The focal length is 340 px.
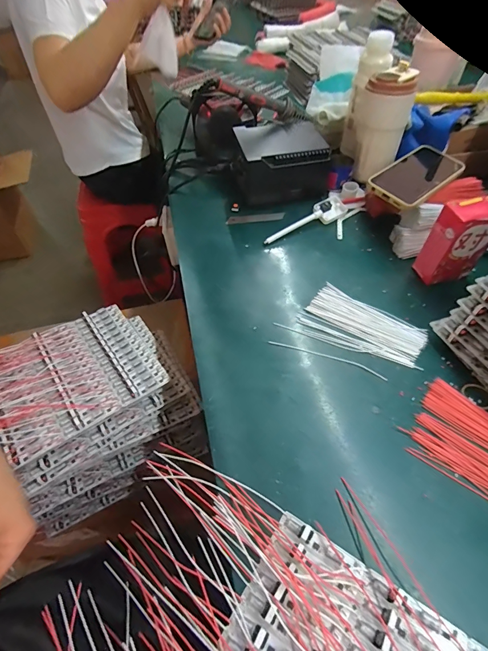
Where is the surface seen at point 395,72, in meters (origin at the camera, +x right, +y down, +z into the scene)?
(0.220, -0.368, 0.492)

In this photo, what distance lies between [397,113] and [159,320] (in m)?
0.64

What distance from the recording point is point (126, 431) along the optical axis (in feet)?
1.56

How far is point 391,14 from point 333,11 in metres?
0.18

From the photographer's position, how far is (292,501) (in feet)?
1.01

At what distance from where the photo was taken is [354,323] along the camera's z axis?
0.43 meters

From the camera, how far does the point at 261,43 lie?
0.98m

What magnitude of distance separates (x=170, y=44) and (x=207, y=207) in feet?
0.94

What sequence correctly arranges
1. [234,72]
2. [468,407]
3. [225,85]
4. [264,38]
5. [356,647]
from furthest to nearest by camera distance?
[264,38]
[234,72]
[225,85]
[468,407]
[356,647]

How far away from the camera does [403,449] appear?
0.34m

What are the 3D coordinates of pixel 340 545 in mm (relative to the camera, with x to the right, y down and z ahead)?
(82, 185, 286)

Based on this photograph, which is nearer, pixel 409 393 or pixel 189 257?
pixel 409 393

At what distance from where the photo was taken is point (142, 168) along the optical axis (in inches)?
39.12

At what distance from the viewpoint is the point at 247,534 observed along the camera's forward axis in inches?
11.00

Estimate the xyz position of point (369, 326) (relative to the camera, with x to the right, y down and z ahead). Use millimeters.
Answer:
(156, 2, 423)

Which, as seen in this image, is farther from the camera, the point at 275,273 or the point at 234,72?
the point at 234,72

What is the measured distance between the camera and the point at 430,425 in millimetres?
349

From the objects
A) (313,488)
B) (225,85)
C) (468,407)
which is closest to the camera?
(313,488)

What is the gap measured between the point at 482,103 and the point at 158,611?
0.80 meters

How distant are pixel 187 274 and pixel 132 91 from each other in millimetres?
612

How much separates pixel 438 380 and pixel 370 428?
10.1 centimetres

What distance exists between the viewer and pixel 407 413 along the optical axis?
1.177ft
